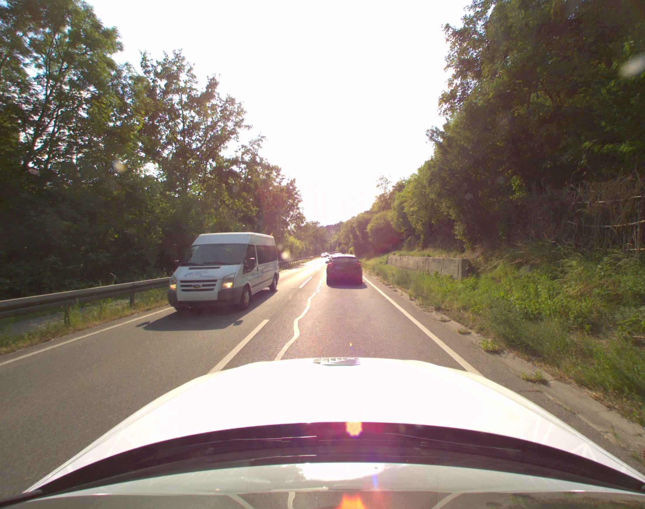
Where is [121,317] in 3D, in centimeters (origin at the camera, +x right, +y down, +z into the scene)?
(-509, 156, 741)

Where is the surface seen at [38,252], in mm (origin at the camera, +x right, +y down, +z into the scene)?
(-9870, -71, 10269)

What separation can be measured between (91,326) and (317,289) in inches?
291

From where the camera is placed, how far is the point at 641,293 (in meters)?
4.38

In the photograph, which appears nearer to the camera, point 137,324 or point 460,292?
point 137,324

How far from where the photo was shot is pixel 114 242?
1407cm

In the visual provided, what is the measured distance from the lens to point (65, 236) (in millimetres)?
10295

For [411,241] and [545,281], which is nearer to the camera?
[545,281]

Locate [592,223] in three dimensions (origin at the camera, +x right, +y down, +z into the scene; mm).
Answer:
(5869, -674, 5906)

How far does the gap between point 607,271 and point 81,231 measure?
51.1ft

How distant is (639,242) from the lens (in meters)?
6.27

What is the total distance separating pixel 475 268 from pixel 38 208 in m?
15.4

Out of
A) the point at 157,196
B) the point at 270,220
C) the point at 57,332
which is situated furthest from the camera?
the point at 270,220

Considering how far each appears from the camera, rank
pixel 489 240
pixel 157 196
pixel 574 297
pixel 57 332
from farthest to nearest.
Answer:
1. pixel 157 196
2. pixel 489 240
3. pixel 57 332
4. pixel 574 297

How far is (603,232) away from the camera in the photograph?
546 cm

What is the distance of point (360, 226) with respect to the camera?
1898 inches

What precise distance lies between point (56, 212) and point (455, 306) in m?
13.5

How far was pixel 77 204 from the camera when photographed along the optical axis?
12.0 m

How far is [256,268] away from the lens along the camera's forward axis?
9.76 m

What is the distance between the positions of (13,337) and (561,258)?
11176mm

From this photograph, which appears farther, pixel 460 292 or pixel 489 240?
pixel 489 240

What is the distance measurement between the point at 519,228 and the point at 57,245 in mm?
16094

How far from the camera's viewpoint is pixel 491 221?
11.5m
